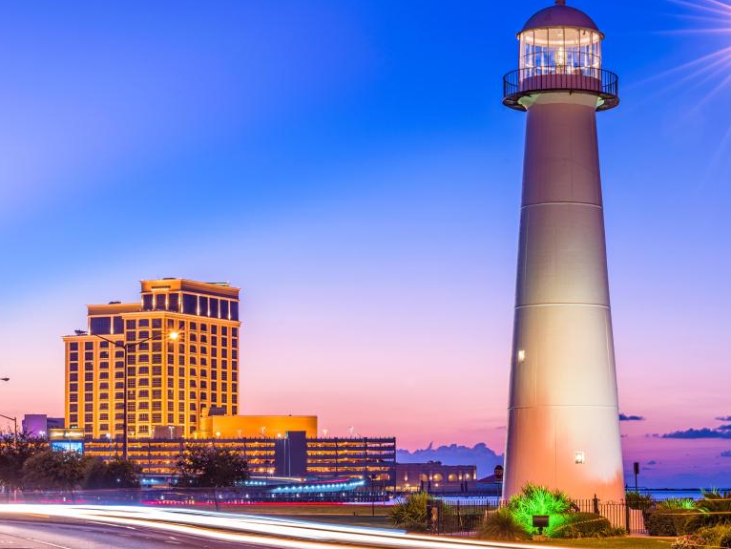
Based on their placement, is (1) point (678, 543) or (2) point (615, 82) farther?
(2) point (615, 82)

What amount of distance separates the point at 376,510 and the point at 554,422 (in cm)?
3170

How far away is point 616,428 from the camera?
47147mm

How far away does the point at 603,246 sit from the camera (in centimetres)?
4781

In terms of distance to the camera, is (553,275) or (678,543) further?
(553,275)

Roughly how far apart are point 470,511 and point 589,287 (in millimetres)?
9143

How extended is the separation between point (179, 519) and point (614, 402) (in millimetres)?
20716

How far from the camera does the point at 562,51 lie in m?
49.3

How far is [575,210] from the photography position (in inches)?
1861

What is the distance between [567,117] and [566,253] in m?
5.10

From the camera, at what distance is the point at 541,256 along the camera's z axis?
47.1 metres

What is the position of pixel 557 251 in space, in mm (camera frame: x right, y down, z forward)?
(6775, -807, 46902)

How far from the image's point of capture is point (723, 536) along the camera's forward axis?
119ft

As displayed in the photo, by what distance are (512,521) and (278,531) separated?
32.3 ft

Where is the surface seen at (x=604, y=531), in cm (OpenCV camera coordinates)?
(781, 839, 4370)

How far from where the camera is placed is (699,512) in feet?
137

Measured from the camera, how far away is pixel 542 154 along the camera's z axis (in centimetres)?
4795

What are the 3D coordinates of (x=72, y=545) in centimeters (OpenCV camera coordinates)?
(-888, 820, 4071)

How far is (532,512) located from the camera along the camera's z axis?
43.2 metres

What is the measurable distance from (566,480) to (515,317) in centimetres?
607
